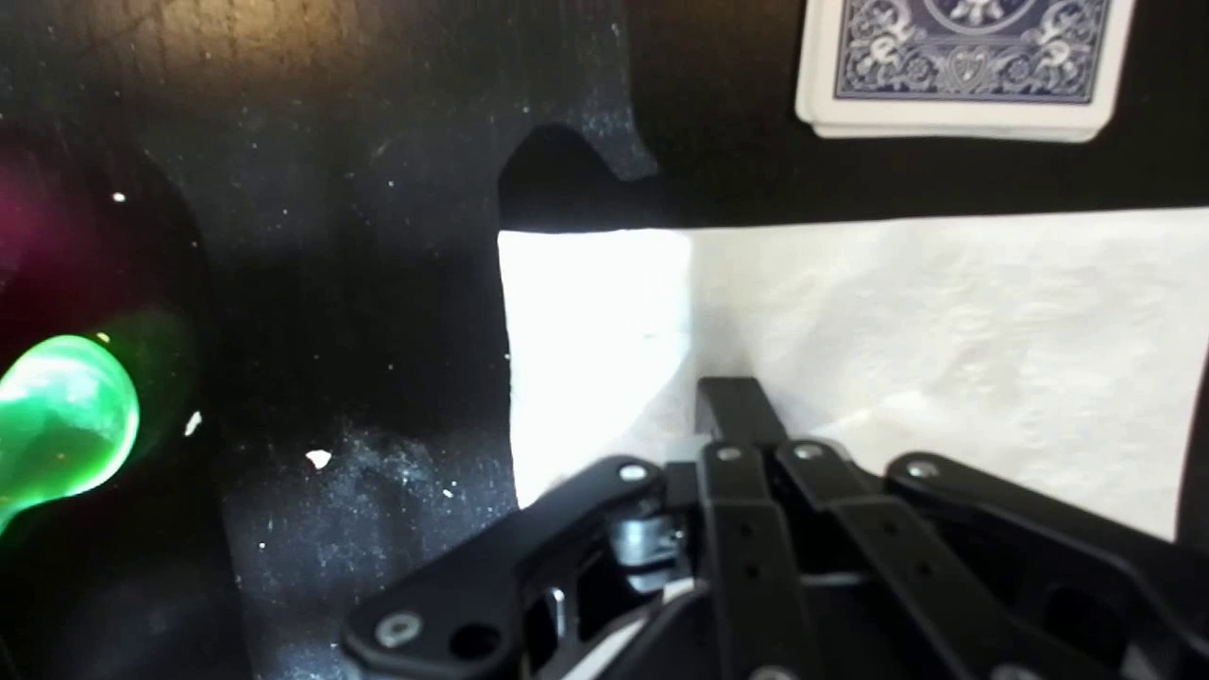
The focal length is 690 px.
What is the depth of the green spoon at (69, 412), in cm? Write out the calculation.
True size ~ 4.1 cm
Edges: (69, 335), (69, 495)
Apparent size = 495 - 335 = 160 px
Depth = focal length * true size / apparent size = 690 * 4.1 / 160 = 17.7 cm
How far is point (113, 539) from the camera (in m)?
0.191
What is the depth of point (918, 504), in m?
0.116
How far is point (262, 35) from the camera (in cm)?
15.4
